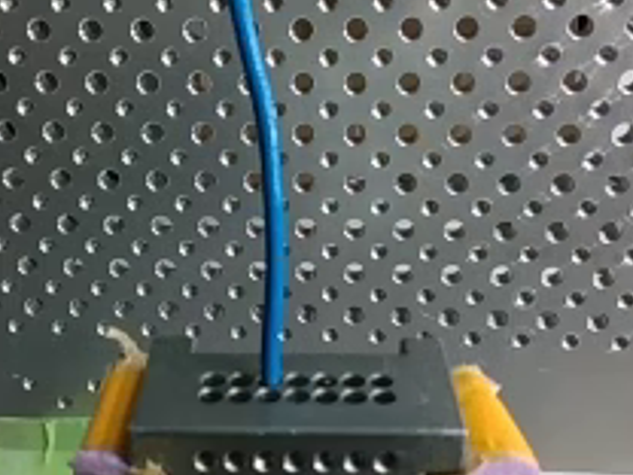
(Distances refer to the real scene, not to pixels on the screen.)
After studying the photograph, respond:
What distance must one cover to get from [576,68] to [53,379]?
26.0 cm

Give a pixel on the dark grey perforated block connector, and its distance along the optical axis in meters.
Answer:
[293, 430], 0.109 meters

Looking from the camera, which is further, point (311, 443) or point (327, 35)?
point (327, 35)

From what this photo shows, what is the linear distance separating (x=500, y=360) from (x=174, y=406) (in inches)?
11.70

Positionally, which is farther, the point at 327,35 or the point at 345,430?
the point at 327,35

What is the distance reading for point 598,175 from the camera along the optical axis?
35.7 cm

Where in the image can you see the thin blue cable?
(272, 199)

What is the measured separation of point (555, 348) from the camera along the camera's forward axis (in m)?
0.389

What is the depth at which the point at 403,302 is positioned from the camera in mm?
385

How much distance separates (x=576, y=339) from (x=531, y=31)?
0.430 ft

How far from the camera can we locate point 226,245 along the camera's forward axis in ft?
1.245

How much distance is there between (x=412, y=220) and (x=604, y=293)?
84 millimetres

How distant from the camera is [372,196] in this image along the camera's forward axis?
36.6 cm

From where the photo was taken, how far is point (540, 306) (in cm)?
38.2

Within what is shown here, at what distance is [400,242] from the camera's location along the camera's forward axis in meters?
0.374

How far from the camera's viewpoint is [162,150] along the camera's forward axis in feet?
1.194

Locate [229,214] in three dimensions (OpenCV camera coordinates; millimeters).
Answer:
(-35, -9, 373)

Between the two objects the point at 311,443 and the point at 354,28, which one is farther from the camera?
the point at 354,28

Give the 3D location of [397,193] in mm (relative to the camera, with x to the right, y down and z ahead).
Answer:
(32, -18, 365)
